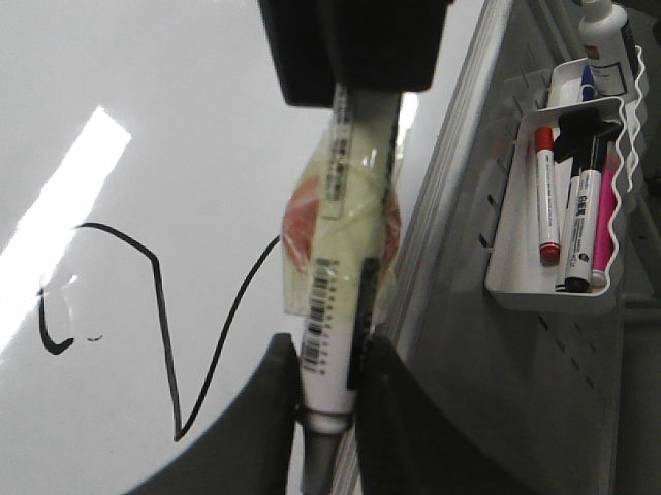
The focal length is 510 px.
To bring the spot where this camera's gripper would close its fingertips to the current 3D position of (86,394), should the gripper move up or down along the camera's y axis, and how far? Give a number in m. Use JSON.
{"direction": "down", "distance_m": 0.033}

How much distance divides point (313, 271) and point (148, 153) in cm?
19.0

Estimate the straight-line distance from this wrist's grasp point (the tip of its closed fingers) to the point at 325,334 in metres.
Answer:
0.023

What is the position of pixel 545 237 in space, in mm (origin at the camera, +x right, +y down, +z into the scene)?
(165, 8, 394)

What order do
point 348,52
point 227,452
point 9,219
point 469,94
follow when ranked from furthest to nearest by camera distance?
1. point 469,94
2. point 9,219
3. point 348,52
4. point 227,452

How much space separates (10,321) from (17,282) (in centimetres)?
1.7

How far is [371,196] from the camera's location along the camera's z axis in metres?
0.094

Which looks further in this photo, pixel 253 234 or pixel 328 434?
pixel 253 234

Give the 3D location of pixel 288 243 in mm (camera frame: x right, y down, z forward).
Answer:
(-9, 4, 113)

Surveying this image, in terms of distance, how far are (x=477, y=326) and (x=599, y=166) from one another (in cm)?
16.7

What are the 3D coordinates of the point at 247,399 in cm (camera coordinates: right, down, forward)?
(-1.4, 2.8, 8.4)

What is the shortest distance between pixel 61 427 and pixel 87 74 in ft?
0.585

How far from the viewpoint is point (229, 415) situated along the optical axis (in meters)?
0.079

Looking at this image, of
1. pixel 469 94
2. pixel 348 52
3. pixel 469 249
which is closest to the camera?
pixel 348 52

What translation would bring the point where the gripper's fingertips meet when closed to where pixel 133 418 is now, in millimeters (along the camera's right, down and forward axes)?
(-77, 42, 85)

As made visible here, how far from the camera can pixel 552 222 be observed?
1.315 ft

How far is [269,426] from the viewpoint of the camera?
7.6cm

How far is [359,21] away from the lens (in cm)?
9.1

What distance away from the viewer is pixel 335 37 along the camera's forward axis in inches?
3.64

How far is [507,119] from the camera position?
453 mm

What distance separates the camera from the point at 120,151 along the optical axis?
25.6cm

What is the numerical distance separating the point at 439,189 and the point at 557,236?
0.167 metres

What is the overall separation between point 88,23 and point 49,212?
12.3 centimetres

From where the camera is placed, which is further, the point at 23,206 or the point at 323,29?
the point at 23,206

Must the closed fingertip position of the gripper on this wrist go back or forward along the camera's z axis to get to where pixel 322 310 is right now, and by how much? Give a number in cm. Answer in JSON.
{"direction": "back", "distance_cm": 2.0}

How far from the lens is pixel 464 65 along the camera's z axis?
0.333m

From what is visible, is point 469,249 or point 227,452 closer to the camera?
point 227,452
